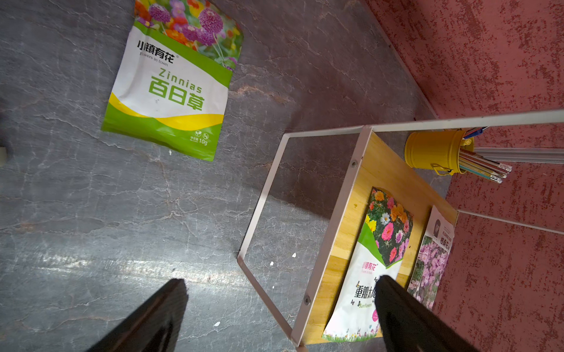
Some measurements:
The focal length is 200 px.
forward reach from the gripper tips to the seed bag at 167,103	7.1 inches.
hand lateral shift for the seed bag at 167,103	5.2 inches to the left.
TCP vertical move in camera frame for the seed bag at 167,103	Up.
